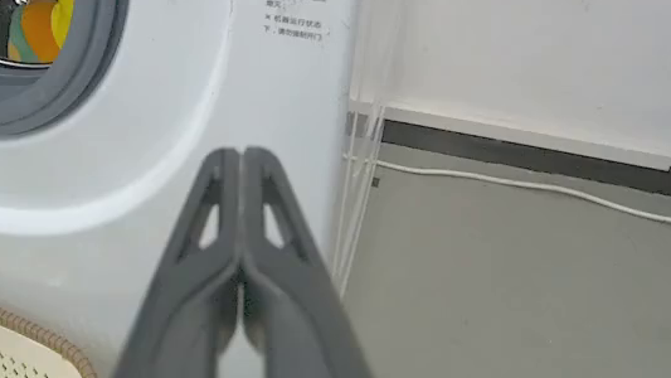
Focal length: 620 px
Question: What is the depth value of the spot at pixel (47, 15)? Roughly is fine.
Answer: 55 centimeters

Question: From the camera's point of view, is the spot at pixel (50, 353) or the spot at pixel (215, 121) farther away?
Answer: the spot at pixel (50, 353)

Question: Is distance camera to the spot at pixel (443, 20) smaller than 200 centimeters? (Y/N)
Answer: Y

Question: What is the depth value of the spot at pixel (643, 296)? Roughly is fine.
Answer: 80 centimeters

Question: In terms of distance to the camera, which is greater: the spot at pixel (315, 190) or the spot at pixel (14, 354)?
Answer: the spot at pixel (14, 354)

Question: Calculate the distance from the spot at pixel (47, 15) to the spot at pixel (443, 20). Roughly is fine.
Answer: 51 centimeters

